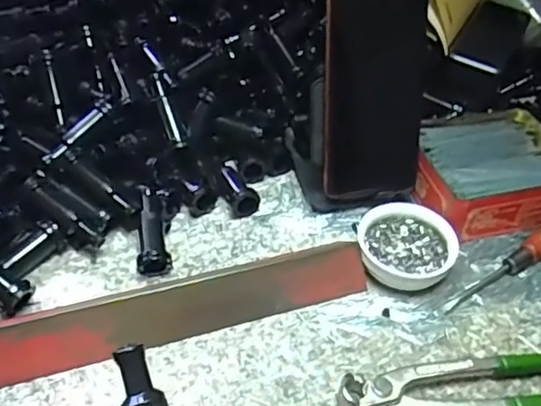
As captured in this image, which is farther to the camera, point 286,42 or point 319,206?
point 286,42

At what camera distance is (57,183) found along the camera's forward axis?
0.46 m

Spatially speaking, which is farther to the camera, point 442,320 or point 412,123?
point 412,123

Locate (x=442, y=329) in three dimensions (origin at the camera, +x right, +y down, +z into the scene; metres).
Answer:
(0.121, 0.089, 0.415)

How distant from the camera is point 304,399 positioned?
1.220 ft

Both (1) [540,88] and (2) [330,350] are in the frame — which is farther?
(1) [540,88]

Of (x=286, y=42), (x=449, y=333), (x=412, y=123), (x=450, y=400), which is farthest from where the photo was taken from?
(x=286, y=42)

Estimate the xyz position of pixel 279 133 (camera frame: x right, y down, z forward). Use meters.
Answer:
(0.008, -0.062, 0.546)

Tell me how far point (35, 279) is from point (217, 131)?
18.4 cm

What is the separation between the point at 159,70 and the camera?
0.51 metres

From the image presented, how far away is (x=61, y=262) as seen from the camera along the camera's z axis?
1.461ft

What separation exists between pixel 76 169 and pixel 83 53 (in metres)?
0.11

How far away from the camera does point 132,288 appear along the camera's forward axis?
0.43 meters

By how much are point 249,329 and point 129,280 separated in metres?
0.10

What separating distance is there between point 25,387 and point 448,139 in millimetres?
367

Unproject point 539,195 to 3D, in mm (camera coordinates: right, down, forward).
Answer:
(211, -6, 461)

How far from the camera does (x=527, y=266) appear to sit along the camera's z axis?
45.2 centimetres

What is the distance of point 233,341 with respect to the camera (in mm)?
401

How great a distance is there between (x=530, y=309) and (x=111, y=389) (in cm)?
29.6

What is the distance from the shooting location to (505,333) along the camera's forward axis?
1.360ft

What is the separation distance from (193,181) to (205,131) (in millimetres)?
45

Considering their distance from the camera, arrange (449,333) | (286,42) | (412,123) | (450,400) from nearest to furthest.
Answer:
(450,400)
(449,333)
(412,123)
(286,42)

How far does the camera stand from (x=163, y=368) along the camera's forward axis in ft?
1.26
